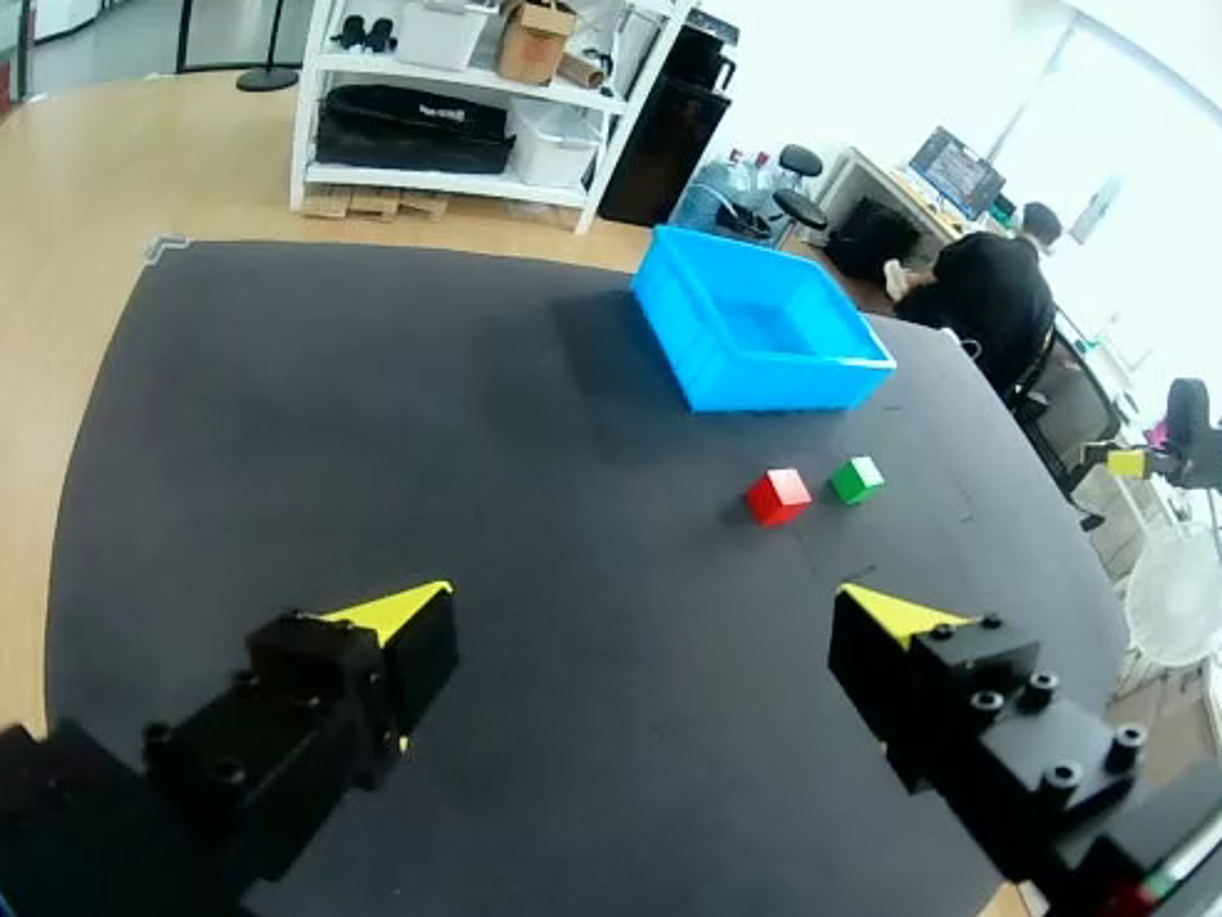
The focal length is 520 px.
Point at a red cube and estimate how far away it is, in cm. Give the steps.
Position in the image: (778, 498)
Opposite edges: (750, 511), (803, 484)
Size in pixels = √((803 − 750)² + (511 − 484)²) = 59 px
Actual size ≈ 4.3 cm
Distance = focal length × actual size ÷ size in pixels = 520 × 4.3 ÷ 59 = 37.9 cm
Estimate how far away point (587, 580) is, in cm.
28.5
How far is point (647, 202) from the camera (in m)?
2.163
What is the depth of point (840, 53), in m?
2.094
